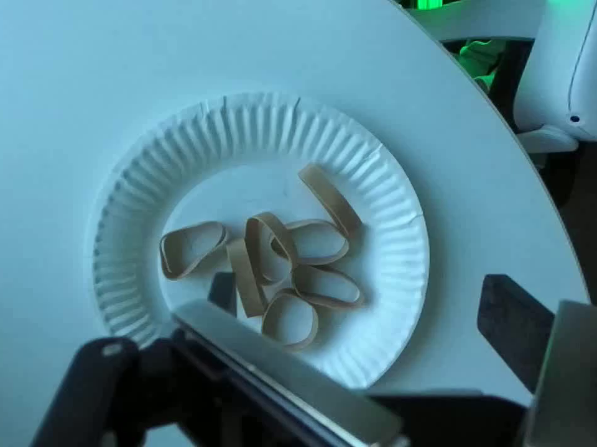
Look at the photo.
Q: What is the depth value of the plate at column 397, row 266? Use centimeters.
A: 31.8
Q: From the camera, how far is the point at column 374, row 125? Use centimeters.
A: 30.3
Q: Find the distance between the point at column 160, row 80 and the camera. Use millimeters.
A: 287
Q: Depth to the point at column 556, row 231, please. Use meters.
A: 0.330
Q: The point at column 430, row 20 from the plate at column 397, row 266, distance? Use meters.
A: 0.183
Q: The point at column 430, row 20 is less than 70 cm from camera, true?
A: yep
